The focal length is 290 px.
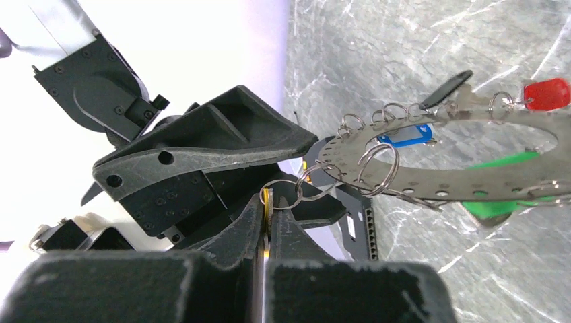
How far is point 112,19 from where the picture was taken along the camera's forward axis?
0.593 m

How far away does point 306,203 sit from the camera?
0.555 feet

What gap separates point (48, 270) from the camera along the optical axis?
0.033 meters

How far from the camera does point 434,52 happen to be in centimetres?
33.9

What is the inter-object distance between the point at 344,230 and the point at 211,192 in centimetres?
51.3

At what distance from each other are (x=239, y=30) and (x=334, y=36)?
298 mm

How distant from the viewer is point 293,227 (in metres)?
0.097

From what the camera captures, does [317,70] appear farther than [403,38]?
Yes

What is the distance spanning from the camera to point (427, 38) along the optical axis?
343mm

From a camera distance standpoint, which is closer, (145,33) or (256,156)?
(256,156)

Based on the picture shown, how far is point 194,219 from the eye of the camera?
0.201 meters

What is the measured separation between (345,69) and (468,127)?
0.256 m

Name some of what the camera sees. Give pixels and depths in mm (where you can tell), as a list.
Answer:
- grey marbled table (417, 60): 366 mm
- flat silver perforated metal hoop (431, 182)

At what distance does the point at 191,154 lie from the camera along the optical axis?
154 millimetres

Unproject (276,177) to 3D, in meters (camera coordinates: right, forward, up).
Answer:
(-0.006, 0.211, -0.011)

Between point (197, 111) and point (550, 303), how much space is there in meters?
0.385

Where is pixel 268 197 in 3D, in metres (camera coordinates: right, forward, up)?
(-0.007, 0.130, -0.015)
